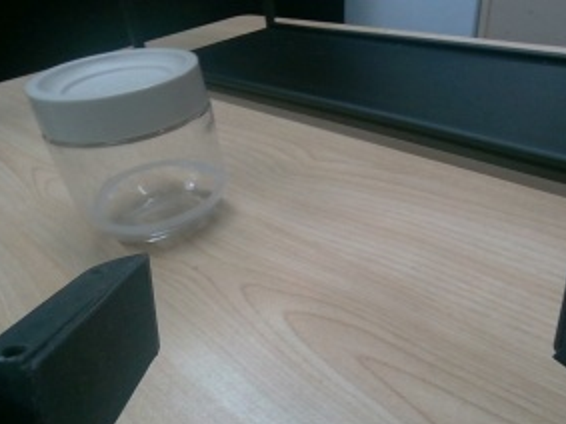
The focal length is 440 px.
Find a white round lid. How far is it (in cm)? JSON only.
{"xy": [113, 97], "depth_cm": 17.7}
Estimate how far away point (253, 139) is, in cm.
33.4
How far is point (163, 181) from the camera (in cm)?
20.5
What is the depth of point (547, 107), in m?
0.310
